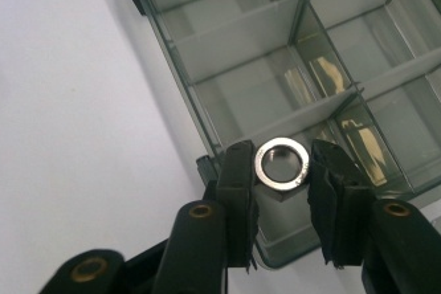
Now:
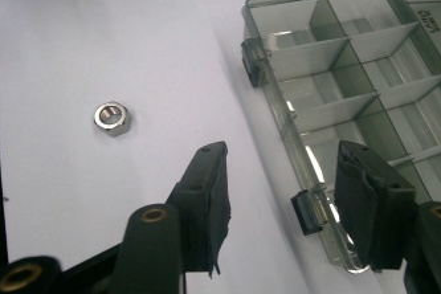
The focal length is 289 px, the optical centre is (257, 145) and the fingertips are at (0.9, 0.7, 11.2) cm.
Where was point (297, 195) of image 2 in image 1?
[202, 158]
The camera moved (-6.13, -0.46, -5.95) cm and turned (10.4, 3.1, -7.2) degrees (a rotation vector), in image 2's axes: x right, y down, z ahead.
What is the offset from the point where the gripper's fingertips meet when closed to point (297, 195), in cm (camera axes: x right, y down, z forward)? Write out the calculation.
In image 1: (202, 158)
Lens distortion: small
Without the rotation = (202, 158) rotated by (-10.4, -3.1, 7.2) degrees = (180, 204)
Disparity in x = 180 − 297 = -117 px
Pixels from centre = 180 − 257 = -77 px
Depth = (focal length × move right − pixels from centre × move ahead) ÷ disparity = (289 × (-6.13) − (-77) × (-5.95)) ÷ (-117) = (-1771.57 − 458.15) ÷ (-117) = -2229.72 ÷ (-117) = 19.1 cm
Right of the camera = (x − centre x) × depth ÷ focal length = (297 − 257) × 19.1 ÷ 289 = 2.6 cm
Down from the camera = (y − centre y) × depth ÷ focal length = (195 − 145) × 19.1 ÷ 289 = 3.3 cm
Offset = (right, down, depth) − fingertips = (2.6, 3.3, 19.1) − (0.9, 0.7, 11.2) = (1.7, 2.6, 7.9) cm
Between the fingers? no
